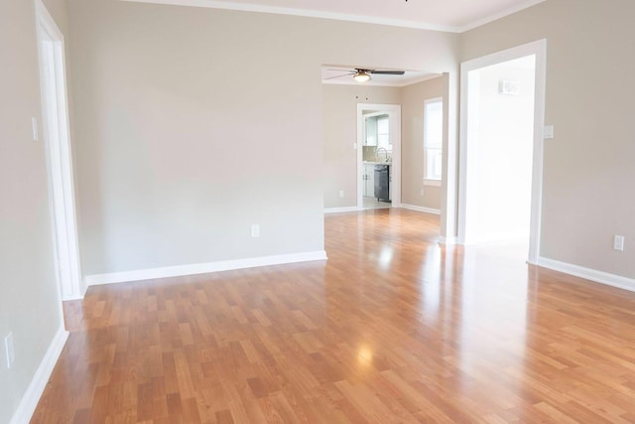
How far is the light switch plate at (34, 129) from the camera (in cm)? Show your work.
Edge pixels: (34, 117), (35, 141)
True span ≈ 13.8 cm
Apparent span = √((35 - 34)² + (141 - 117)²) = 24 px
Focal length ≈ 440 px
Distance = focal length × true span / apparent span = 440 × 13.8 / 24 = 253.0 cm
